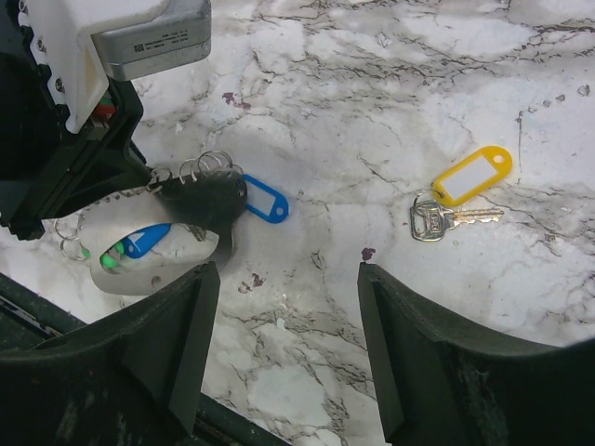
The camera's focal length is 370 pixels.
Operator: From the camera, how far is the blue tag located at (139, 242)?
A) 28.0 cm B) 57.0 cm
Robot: A
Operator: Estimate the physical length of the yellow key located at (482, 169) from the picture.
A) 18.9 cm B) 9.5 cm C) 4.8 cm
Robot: C
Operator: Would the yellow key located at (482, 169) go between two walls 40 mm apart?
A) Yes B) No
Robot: A
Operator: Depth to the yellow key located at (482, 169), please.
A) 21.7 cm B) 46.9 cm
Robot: A
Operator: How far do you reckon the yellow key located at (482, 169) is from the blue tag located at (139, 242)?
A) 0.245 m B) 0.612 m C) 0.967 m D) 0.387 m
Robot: A
